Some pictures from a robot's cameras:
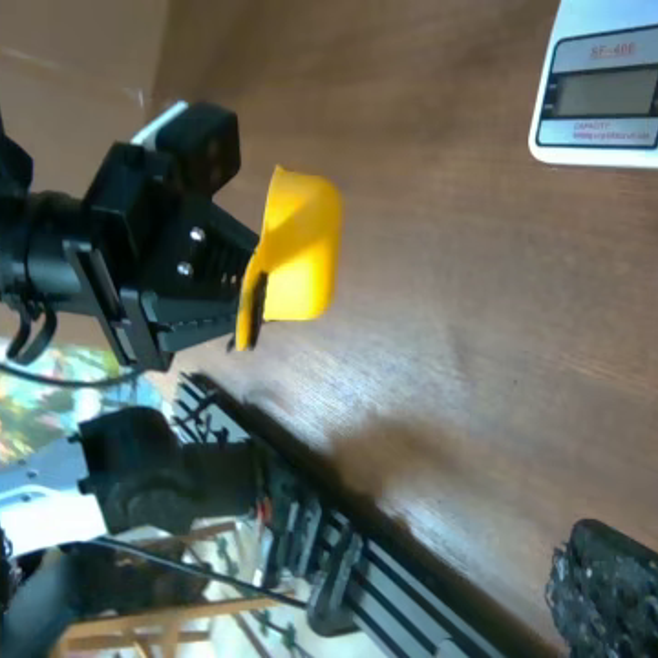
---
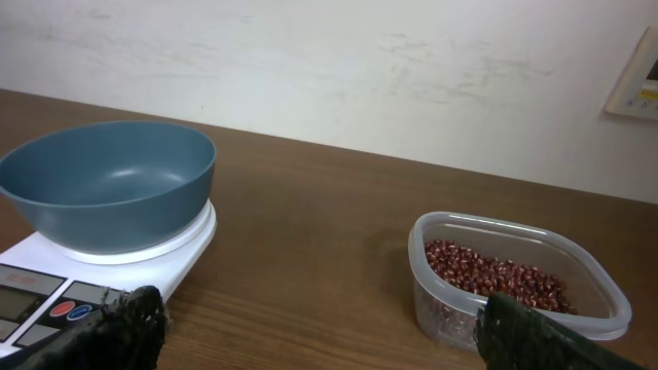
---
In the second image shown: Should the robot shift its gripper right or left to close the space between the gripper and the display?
left
